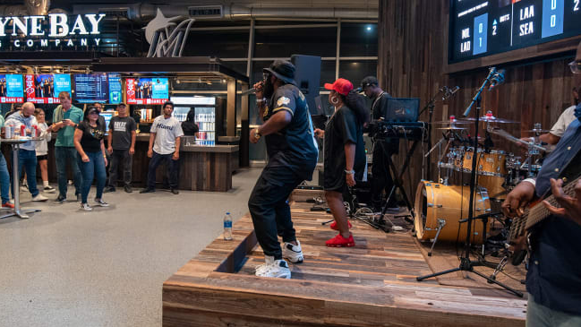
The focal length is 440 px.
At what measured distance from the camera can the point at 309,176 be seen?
10.7ft

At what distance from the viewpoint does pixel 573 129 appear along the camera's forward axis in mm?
1452

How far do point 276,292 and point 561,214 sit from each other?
1.51 meters

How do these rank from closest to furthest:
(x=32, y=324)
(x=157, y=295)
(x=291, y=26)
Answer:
(x=32, y=324) → (x=157, y=295) → (x=291, y=26)

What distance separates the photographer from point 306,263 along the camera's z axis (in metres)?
3.58

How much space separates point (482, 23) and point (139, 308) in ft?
13.9

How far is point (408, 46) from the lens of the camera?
263 inches

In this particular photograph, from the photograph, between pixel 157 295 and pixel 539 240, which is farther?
pixel 157 295

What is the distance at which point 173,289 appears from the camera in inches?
92.9

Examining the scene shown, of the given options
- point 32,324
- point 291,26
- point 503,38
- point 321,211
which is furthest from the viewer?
point 291,26

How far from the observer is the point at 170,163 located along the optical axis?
27.9ft

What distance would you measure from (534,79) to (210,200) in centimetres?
545

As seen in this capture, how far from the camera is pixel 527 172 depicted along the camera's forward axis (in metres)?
3.54

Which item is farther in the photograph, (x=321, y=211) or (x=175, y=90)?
(x=175, y=90)

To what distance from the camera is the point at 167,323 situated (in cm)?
239

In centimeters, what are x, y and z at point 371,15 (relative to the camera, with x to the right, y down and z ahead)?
(219, -404, 1200)

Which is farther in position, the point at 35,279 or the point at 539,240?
the point at 35,279

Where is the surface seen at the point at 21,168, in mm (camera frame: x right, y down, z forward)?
(-5669, 114, 8985)

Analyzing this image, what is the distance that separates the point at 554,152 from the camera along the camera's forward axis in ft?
4.84

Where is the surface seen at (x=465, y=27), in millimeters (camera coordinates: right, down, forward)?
(1943, -1519, 4935)

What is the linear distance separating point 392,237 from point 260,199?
1.93 metres

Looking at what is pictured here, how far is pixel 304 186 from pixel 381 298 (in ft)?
16.0

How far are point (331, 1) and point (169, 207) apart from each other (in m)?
7.86
